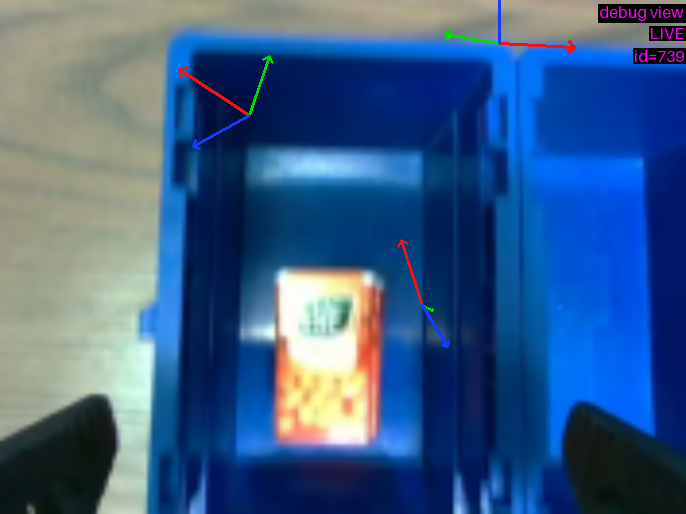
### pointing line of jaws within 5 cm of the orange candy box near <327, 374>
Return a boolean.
True

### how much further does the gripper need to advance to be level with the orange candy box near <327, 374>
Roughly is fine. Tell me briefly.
That'd be 5 cm.

